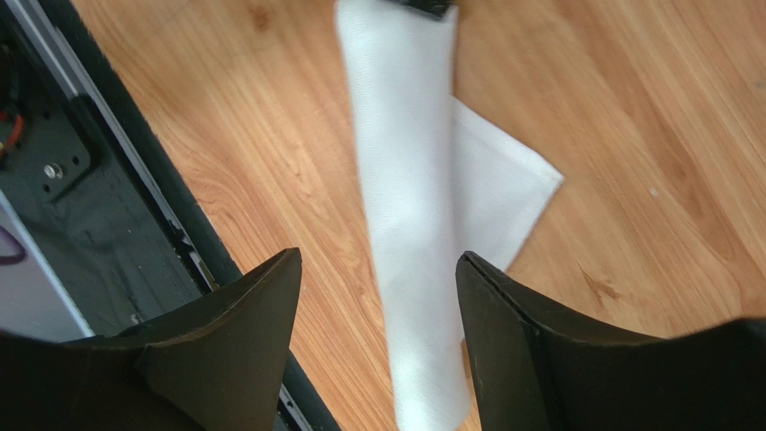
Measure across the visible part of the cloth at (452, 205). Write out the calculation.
True span ≈ 10.8 cm
Edges: (367, 219), (555, 190)
Span in the image = √((555 − 367)² + (219 − 190)²) = 190 px
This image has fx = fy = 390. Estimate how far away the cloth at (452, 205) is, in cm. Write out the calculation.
Distance = focal length × true span / span in the image = 390 × 10.8 / 190 = 22.2 cm
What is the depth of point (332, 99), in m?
0.240
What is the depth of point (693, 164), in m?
0.196
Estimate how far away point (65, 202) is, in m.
0.307
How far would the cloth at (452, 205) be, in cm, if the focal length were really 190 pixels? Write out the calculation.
Distance = focal length × true span / span in the image = 190 × 10.8 / 190 = 10.8 cm
